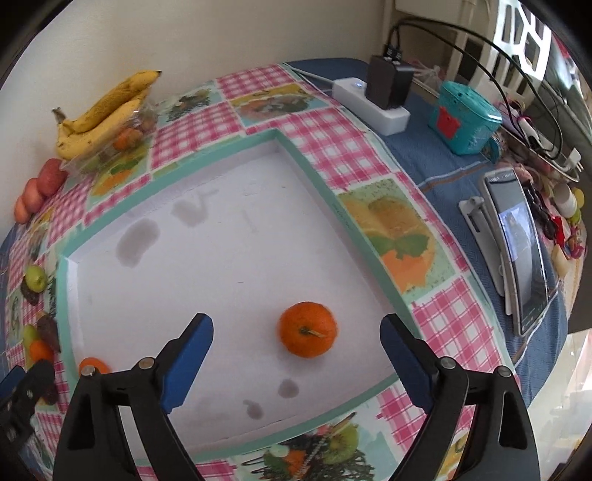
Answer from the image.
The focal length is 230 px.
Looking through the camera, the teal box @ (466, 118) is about 17.7cm away.
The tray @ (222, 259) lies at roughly 17.2cm from the camera.
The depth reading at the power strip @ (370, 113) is 22.9cm.
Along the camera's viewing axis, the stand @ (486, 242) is 16.9cm out.
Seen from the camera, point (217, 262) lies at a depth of 17.1cm.
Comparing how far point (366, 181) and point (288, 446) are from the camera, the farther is point (366, 181).
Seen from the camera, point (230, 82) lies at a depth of 30.9cm.
